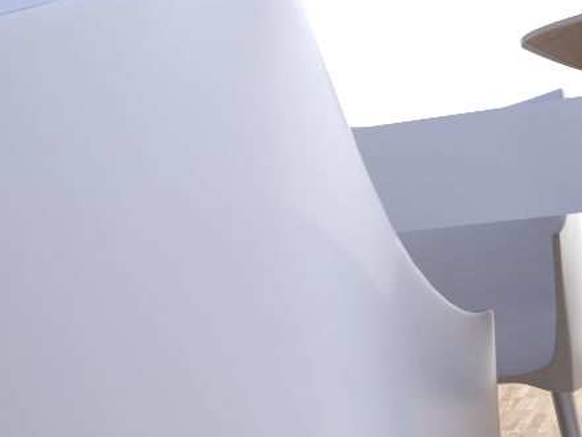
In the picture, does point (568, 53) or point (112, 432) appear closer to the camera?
point (112, 432)

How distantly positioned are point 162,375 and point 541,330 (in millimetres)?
1392

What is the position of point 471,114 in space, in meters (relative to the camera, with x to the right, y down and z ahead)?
(0.11, -0.06, 0.71)

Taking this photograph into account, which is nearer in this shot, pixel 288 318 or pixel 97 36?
pixel 97 36

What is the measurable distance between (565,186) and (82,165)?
0.32 metres

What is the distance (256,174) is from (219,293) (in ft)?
0.18

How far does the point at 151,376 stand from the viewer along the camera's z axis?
518 mm

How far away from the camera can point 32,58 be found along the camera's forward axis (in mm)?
488

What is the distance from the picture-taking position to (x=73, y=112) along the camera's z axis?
19.4 inches

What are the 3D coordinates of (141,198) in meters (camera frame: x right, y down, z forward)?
(-0.06, -0.01, 0.50)

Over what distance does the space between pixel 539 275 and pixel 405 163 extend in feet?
4.01

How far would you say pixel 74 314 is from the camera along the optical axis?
1.67 feet

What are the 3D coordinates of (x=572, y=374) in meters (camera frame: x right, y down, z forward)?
(0.36, 0.20, 1.58)

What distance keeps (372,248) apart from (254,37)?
13 centimetres

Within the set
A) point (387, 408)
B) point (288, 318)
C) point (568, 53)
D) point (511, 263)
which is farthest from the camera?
point (511, 263)

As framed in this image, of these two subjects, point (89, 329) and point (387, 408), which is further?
point (387, 408)

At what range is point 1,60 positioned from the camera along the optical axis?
0.49m

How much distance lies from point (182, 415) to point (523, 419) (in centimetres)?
284

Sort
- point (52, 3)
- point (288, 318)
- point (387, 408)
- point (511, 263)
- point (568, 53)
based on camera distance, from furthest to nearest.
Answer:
point (511, 263) > point (568, 53) > point (387, 408) > point (288, 318) > point (52, 3)

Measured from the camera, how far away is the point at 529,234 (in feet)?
6.31

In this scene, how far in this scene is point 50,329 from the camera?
51cm

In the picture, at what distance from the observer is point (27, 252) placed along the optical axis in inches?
19.9

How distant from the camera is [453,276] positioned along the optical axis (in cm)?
197
